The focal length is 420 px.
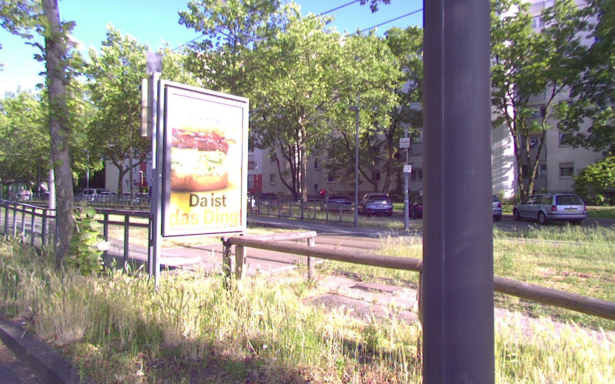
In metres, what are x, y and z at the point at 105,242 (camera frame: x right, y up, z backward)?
(-2.59, -0.64, -5.42)

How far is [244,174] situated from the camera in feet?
20.2

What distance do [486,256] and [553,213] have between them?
12.9m

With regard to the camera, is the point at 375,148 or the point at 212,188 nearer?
the point at 212,188

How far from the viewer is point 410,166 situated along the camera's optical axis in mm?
43678

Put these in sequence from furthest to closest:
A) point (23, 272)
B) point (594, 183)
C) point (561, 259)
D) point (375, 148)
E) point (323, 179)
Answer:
point (323, 179)
point (375, 148)
point (594, 183)
point (561, 259)
point (23, 272)

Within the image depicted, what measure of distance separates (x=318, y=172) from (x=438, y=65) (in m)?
51.8

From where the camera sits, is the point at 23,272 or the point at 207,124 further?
the point at 23,272

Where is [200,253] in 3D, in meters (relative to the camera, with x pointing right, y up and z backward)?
(-2.41, -1.34, -9.50)

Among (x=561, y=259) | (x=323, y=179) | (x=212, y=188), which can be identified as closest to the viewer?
(x=212, y=188)

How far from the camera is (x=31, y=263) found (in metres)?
7.20

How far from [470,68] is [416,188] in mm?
45681

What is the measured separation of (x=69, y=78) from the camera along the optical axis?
5448mm

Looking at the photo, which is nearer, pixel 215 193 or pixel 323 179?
pixel 215 193

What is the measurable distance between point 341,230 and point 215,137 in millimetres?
10443

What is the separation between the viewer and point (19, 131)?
4769 centimetres

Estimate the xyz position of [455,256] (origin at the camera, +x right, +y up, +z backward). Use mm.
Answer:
(2996, -1279, -8694)

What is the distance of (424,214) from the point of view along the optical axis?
23744mm

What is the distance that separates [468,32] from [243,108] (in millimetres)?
4640

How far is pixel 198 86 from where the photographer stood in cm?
565

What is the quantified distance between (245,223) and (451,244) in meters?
6.72

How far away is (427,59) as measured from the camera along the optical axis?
80.6 inches

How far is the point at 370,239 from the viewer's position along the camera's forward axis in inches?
502
